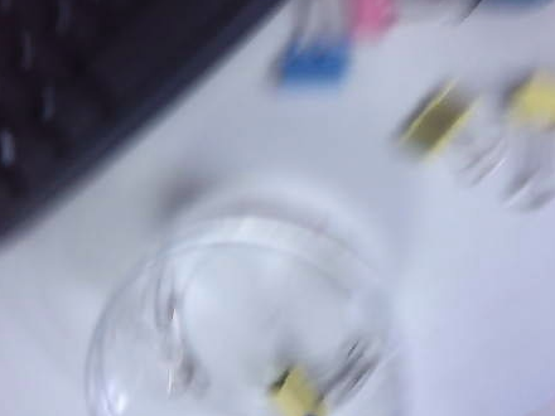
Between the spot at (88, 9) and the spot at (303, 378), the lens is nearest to the spot at (88, 9).
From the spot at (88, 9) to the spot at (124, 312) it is 0.119 m.
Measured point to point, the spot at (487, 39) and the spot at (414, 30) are 0.027 m apart.
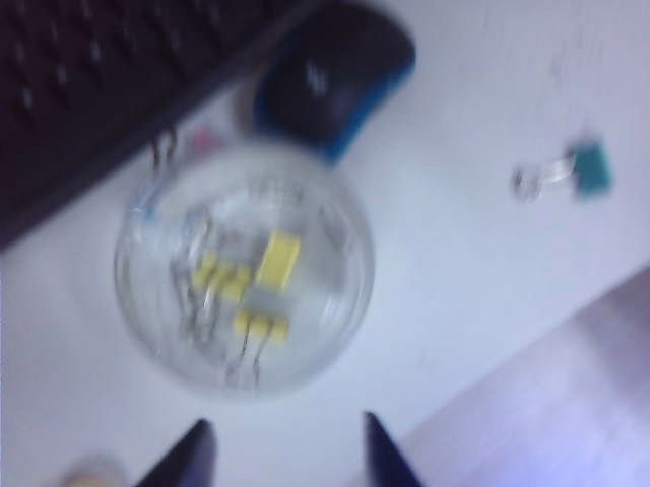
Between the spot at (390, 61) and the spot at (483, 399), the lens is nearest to the spot at (390, 61).
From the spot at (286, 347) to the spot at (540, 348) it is 0.162 m.
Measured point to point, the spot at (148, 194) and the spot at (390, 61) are 0.139 m apart.
